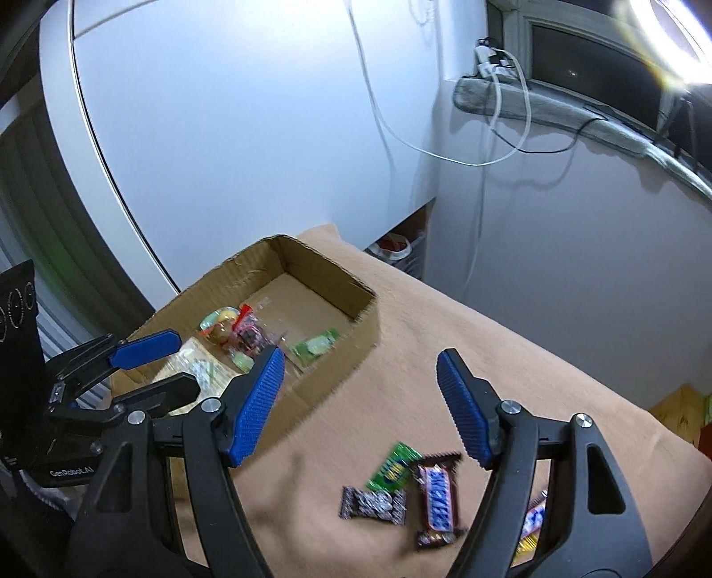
the brown chocolate bar at pixel (436,498) camera distance: 145 mm.
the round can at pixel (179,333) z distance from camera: No round can in view.
